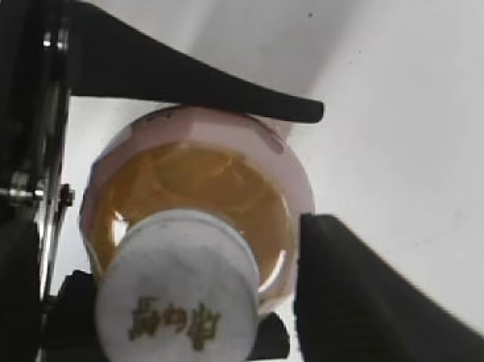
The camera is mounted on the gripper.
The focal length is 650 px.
<question>how far from the cap are the gripper tips right now
Give it in millimeters.</question>
<answer>roughly 7 millimetres</answer>
